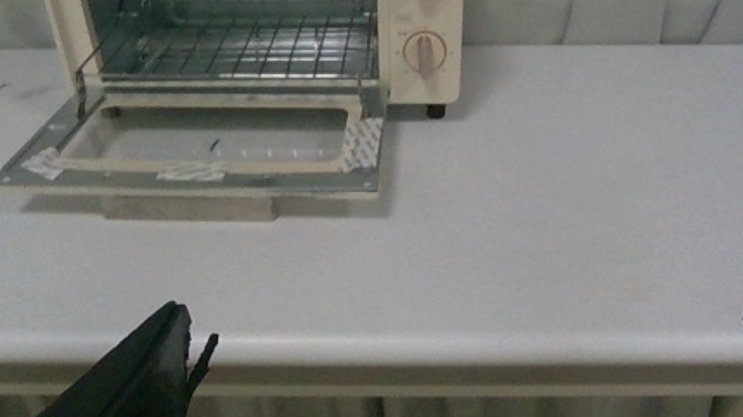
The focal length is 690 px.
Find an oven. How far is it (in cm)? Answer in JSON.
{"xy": [243, 14], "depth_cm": 74.8}
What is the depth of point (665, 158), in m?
0.617
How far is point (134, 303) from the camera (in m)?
0.457
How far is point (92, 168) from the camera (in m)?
0.548
